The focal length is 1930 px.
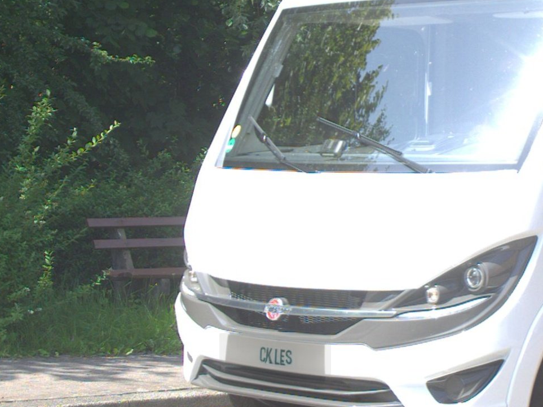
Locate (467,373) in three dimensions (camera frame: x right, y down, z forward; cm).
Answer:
(86, 74, 851)

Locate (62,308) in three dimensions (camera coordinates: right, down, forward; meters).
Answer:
(-1.33, 0.66, 12.27)

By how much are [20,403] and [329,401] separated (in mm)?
1603

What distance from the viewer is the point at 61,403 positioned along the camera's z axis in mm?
10090

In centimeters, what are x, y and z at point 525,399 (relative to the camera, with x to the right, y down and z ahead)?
(111, 86, 848)

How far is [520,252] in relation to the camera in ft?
27.9

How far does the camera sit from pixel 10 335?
463 inches

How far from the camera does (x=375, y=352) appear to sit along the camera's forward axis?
29.4 ft

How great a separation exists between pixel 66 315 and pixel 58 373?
99 cm

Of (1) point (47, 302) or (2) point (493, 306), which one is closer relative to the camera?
(2) point (493, 306)

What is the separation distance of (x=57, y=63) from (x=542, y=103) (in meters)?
5.00

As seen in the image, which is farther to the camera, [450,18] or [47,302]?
[47,302]

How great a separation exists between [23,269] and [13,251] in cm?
14

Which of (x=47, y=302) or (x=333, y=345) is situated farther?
(x=47, y=302)

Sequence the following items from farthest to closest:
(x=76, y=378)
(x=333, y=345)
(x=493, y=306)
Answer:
(x=76, y=378) → (x=333, y=345) → (x=493, y=306)

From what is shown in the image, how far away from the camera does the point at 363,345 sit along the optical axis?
29.3ft

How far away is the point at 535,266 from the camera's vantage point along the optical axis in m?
8.42

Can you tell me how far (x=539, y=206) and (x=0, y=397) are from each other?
10.6ft

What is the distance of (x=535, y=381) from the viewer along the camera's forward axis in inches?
329

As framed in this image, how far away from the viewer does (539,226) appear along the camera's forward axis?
851 cm

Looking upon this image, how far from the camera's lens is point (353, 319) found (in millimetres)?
9152

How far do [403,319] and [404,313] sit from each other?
0.32 ft

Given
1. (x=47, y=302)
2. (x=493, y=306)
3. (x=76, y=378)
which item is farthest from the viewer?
(x=47, y=302)
